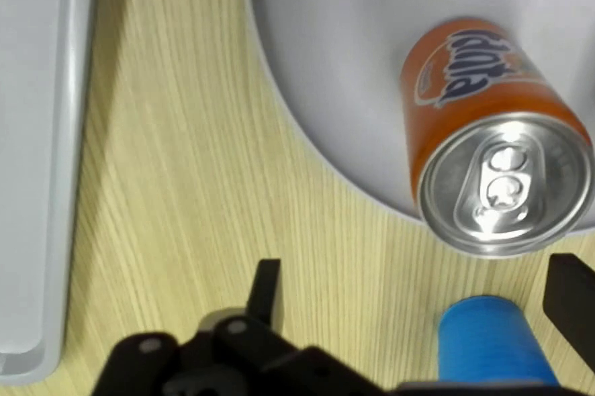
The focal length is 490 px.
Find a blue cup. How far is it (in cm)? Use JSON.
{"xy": [492, 339], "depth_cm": 28.3}
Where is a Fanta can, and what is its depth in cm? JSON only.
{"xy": [466, 78], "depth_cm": 16.4}
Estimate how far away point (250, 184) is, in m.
0.283
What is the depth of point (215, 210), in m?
0.295
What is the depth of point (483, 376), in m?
0.262
